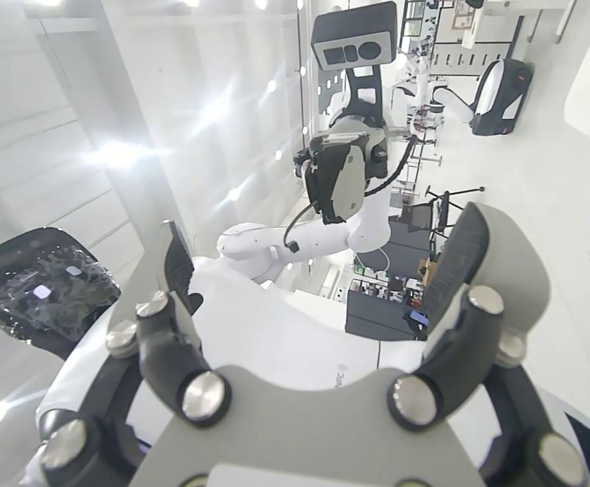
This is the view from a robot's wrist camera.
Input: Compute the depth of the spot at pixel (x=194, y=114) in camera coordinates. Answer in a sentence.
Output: The z-distance from the camera to the spot at pixel (x=194, y=114) is 422 cm.
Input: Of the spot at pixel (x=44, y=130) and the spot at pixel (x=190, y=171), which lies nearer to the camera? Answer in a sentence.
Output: Of the spot at pixel (x=44, y=130) and the spot at pixel (x=190, y=171), the one in front from the camera's view is the spot at pixel (x=44, y=130).
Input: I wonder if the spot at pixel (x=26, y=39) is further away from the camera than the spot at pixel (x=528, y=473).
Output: Yep.
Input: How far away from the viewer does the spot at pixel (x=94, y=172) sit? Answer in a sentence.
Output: The distance between the camera and the spot at pixel (x=94, y=172) comes out to 322 cm.
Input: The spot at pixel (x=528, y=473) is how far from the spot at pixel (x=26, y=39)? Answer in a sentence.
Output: The estimated distance from the spot at pixel (x=528, y=473) to the spot at pixel (x=26, y=39) is 356 cm.
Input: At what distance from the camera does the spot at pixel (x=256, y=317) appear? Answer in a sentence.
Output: From the lens, the spot at pixel (x=256, y=317) is about 42 cm away.
